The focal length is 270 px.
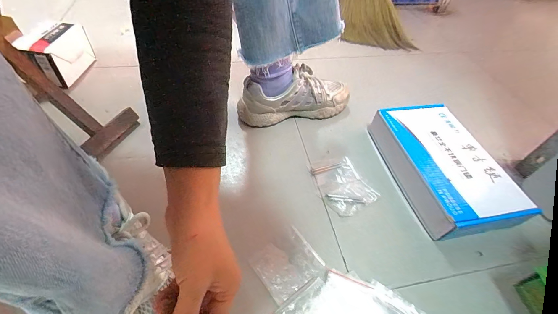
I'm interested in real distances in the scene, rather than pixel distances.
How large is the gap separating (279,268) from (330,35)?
370mm

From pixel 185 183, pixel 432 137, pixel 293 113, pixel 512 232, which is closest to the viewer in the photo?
pixel 185 183

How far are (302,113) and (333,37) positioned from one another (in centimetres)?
16.4

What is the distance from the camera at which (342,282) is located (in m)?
0.339

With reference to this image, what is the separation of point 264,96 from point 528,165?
50.3 cm

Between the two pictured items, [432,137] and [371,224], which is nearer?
[371,224]

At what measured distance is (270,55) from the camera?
1.443ft

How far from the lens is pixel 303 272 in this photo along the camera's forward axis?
35.4cm

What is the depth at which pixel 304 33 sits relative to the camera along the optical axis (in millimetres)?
438

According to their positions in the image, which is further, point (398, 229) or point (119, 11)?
point (119, 11)

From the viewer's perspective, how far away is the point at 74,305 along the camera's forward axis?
140 millimetres

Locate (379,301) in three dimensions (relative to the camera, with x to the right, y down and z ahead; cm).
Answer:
(12.5, 17.9, 33.0)

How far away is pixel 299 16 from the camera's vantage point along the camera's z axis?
0.411 m

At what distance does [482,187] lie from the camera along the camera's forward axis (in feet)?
1.404

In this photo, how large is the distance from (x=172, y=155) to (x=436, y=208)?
37.4 centimetres

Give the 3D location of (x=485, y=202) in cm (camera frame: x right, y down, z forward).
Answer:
(33.0, 7.2, 42.7)

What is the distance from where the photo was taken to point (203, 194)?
8.17 inches

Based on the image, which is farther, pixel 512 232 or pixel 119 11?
pixel 119 11

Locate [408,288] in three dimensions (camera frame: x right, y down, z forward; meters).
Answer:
(0.176, 0.178, 0.361)

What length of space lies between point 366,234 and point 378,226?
27 mm

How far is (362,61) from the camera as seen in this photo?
2.708 feet

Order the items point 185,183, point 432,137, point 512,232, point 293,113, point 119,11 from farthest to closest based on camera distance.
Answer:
point 119,11
point 293,113
point 432,137
point 512,232
point 185,183

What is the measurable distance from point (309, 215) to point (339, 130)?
22.1cm
